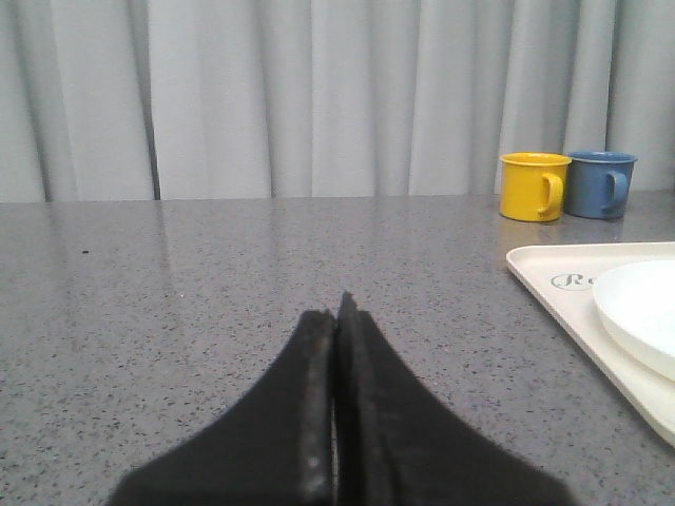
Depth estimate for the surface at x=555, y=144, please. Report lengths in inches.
Around 27.9 in
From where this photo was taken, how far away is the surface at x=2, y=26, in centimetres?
Around 62.8 cm
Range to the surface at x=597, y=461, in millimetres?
Around 231 mm
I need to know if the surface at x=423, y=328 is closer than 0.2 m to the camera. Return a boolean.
False
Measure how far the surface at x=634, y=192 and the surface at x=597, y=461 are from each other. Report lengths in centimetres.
Around 59.0 cm
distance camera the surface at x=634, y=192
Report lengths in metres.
Around 0.719 m
